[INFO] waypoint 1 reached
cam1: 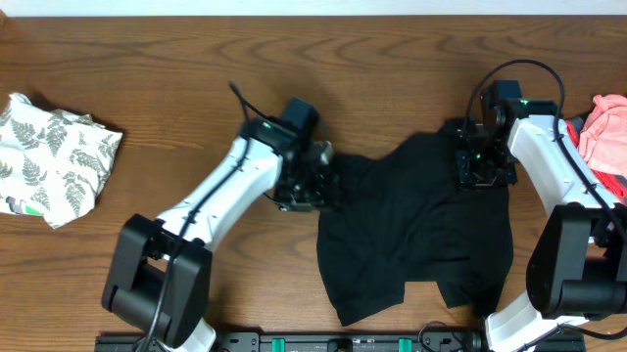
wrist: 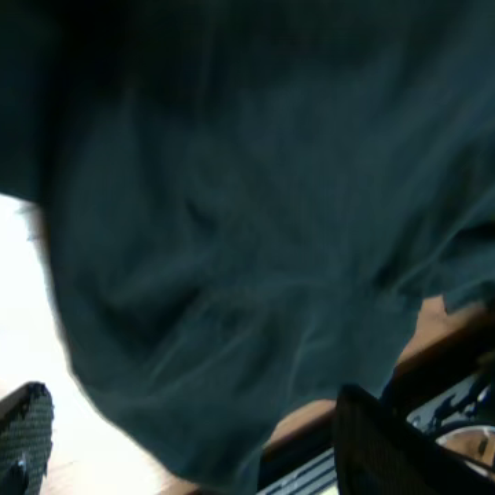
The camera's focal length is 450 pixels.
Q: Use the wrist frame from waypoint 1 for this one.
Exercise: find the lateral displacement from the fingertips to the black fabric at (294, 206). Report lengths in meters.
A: right by 0.045
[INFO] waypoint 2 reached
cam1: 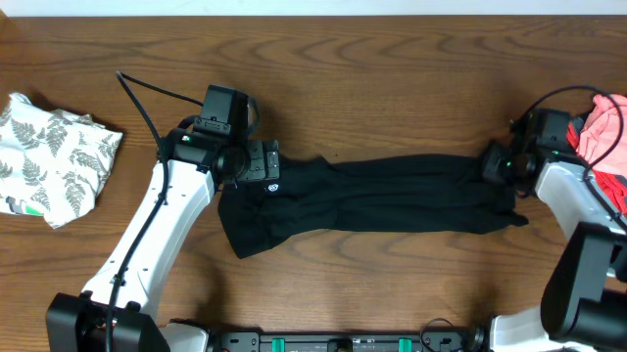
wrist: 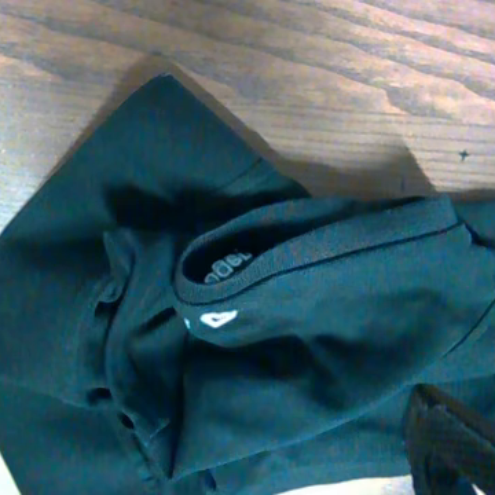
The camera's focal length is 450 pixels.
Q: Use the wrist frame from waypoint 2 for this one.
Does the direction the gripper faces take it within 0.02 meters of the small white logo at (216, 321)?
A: no
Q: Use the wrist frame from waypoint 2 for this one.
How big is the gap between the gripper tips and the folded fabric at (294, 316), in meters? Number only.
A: 0.125
